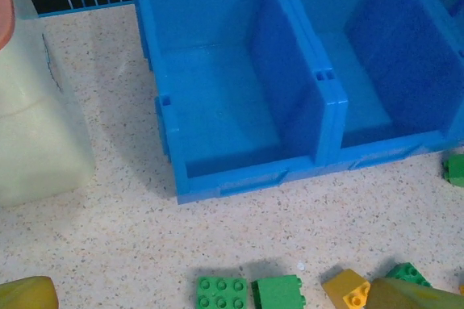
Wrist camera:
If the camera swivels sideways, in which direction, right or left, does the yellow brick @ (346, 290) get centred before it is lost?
right
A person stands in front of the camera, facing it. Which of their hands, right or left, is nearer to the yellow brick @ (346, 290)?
left
